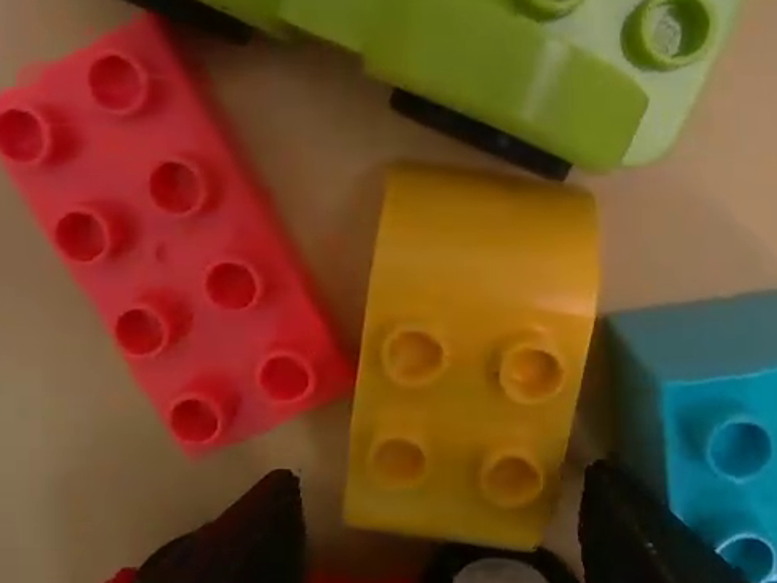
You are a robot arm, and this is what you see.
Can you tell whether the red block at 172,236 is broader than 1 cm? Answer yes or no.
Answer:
yes
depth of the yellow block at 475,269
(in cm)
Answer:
~8.6 cm
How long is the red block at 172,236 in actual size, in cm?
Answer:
~6.3 cm
